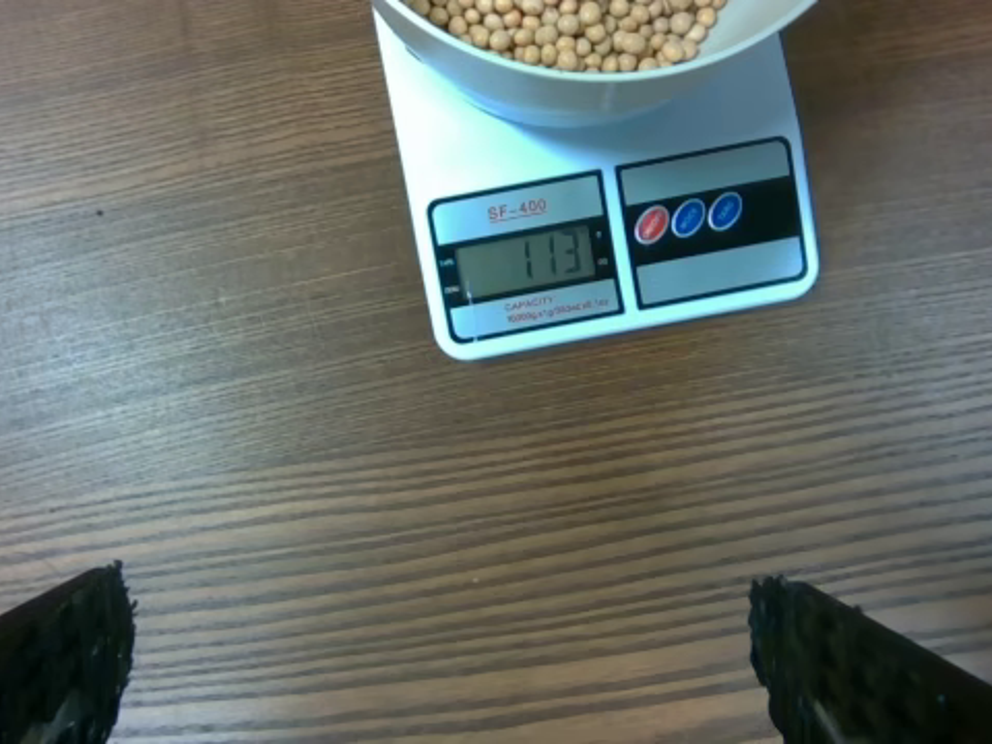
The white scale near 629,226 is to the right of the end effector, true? Yep.
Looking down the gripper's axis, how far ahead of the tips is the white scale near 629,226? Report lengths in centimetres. 18.5 centimetres in the pointing direction.
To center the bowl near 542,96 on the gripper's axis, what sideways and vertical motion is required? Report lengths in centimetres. Move the gripper 2.4 centimetres to the right and 5.9 centimetres up.
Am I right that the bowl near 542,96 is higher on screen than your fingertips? Yep.
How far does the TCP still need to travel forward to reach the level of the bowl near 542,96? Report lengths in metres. Around 0.135 metres forward.
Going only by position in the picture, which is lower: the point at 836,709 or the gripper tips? The point at 836,709 is lower in the picture.
